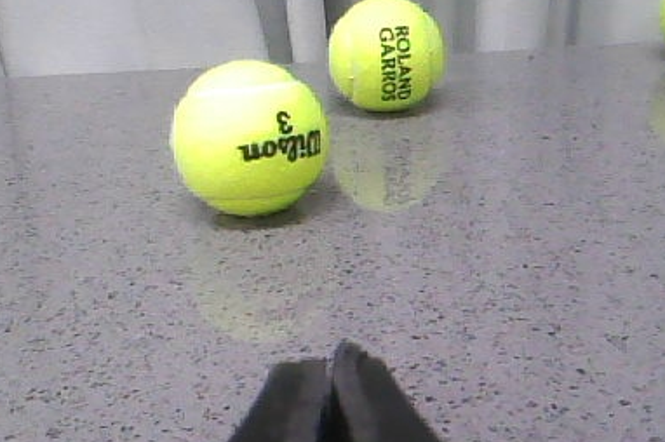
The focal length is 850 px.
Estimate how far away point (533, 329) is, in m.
0.29
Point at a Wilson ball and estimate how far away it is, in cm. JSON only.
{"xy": [251, 134], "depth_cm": 34.6}
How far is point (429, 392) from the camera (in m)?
0.26
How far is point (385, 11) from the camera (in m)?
0.48
